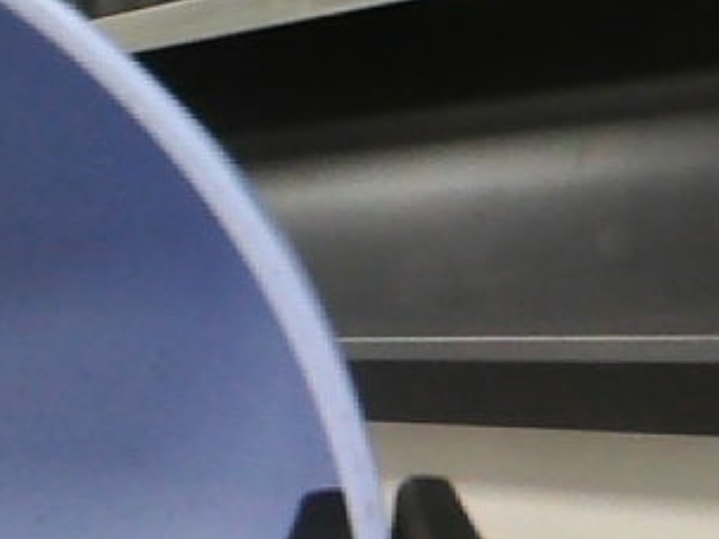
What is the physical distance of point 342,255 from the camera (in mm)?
388

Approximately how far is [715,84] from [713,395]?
0.092 meters

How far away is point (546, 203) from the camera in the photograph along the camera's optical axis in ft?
1.157

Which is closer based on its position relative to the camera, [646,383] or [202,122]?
[646,383]

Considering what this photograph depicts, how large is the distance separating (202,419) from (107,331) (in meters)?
0.016

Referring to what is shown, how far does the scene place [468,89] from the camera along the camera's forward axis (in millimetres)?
370

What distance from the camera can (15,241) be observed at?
0.143 m

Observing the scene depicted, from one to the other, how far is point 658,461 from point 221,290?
26.8 centimetres

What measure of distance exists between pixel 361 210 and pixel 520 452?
0.326ft

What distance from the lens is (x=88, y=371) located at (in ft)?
0.482

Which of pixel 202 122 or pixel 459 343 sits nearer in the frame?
pixel 459 343

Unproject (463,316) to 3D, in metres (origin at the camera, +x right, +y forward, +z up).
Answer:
(0.032, 0.350, -0.014)

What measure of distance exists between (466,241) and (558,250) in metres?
0.032

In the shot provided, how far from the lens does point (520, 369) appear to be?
0.326 meters

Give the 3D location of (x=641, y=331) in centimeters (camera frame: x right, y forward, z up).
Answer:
(7.8, 31.9, -1.7)

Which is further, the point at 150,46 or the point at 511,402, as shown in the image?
the point at 150,46

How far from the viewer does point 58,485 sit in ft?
0.495

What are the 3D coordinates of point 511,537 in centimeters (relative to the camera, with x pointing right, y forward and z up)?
(5.2, 39.8, -9.2)

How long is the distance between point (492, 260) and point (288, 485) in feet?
0.745

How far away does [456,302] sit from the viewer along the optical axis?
13.95 inches

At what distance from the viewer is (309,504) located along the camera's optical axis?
0.108 metres

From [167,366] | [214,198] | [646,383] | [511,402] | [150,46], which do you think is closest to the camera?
[214,198]

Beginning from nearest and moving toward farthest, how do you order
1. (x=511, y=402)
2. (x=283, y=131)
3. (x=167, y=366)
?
1. (x=167, y=366)
2. (x=511, y=402)
3. (x=283, y=131)
